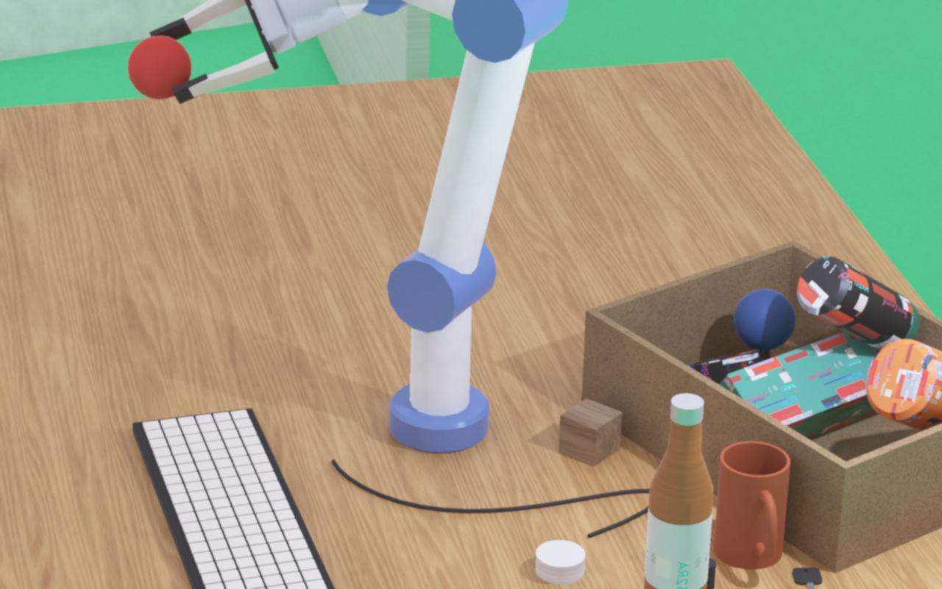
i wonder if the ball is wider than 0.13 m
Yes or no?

No

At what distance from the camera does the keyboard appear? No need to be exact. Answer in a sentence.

The keyboard lies at roughly 2.9 m from the camera.

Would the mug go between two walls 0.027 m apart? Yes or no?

No

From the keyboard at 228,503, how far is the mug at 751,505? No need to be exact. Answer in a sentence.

The real-world distance between the keyboard at 228,503 and the mug at 751,505 is approximately 0.5 m.

